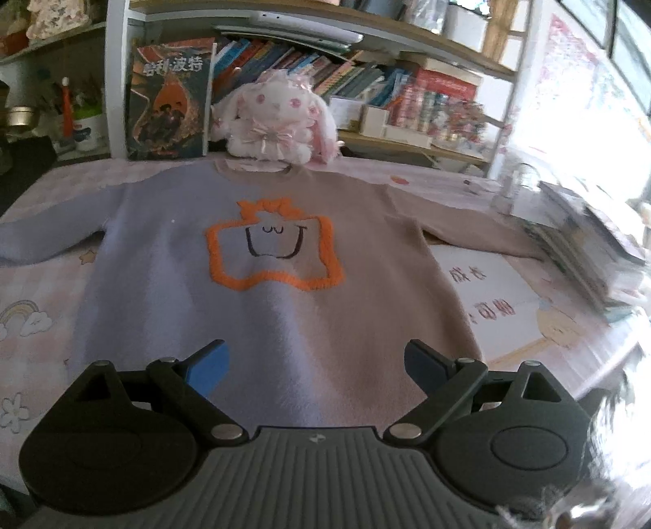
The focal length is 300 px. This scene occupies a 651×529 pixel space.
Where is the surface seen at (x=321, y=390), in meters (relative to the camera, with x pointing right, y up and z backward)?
(0.005, -0.082, -0.198)

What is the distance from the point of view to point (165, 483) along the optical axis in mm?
38

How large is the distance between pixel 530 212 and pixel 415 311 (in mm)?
398

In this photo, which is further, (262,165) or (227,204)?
(262,165)

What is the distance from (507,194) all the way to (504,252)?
211mm

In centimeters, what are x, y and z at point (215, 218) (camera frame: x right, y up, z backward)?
(-11.4, 6.1, -33.7)

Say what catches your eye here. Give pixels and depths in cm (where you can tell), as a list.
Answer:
- table [25, 301]
- plush rabbit [273, 118]: 47.1 cm
- sweater [261, 285]: 26.2 cm

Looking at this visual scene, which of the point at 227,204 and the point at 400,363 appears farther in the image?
the point at 227,204

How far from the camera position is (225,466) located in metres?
0.045

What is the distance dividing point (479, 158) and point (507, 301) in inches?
22.86

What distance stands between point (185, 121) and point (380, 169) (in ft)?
1.282

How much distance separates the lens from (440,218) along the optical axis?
1.461 feet

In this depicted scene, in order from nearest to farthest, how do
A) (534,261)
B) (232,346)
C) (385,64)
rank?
1. (232,346)
2. (534,261)
3. (385,64)

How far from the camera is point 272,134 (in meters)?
0.488

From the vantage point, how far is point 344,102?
0.598 m

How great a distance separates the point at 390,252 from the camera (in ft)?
1.112

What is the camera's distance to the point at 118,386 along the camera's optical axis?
6.5cm

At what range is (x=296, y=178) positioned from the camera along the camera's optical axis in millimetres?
458
